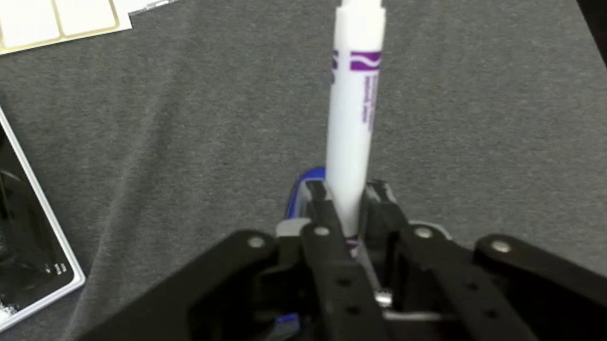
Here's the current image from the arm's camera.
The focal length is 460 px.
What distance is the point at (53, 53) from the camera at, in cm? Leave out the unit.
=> 39.6
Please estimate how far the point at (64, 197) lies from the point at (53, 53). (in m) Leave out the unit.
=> 0.138
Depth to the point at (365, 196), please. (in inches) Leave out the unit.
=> 6.6
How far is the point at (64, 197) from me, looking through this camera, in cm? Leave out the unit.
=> 35.4
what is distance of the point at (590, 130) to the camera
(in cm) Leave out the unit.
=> 48.3
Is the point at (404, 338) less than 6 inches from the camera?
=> Yes.
